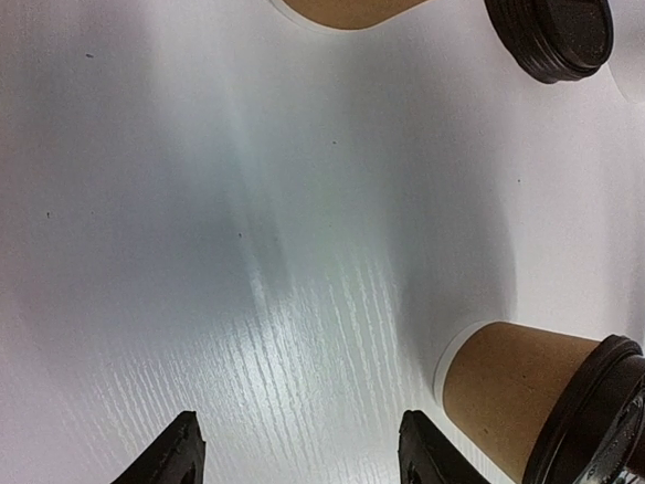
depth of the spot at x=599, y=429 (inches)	3.8
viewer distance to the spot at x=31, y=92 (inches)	4.2
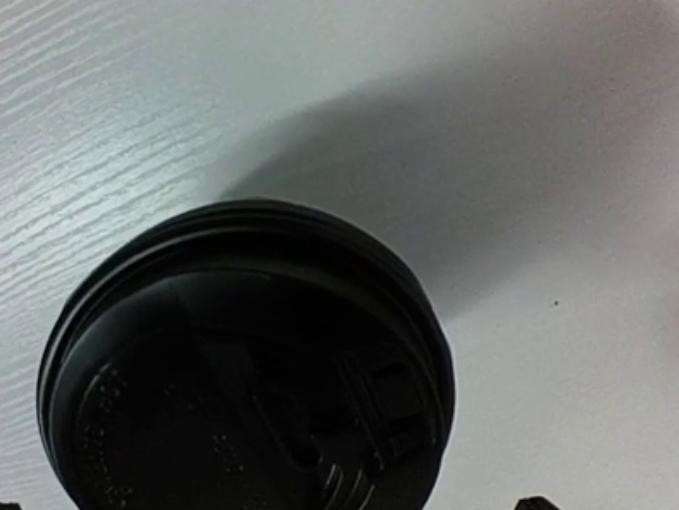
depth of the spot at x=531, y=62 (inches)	7.6
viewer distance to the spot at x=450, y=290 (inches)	8.4
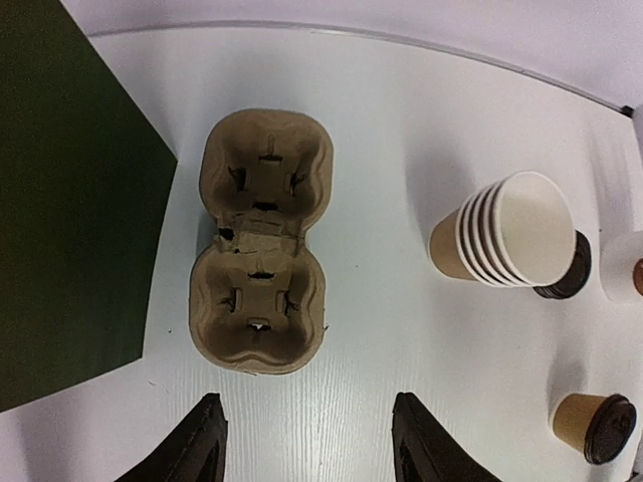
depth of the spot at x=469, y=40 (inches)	15.9
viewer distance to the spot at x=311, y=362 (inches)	12.7
